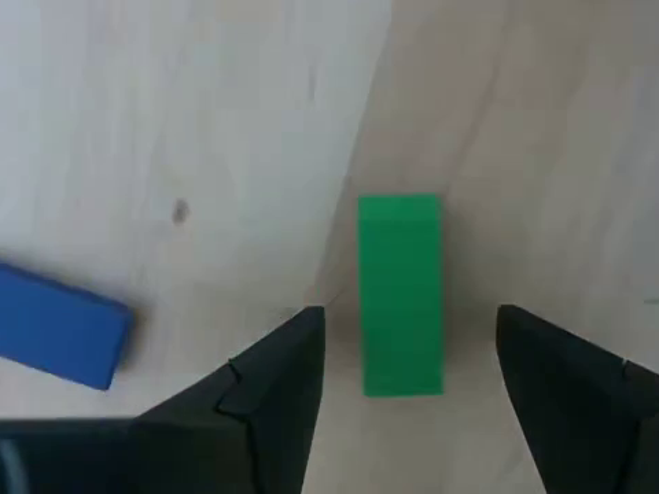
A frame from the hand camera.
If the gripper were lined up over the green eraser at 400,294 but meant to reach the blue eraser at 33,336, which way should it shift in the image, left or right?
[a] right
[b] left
b
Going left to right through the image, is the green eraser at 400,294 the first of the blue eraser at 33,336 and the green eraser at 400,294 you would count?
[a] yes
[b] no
b
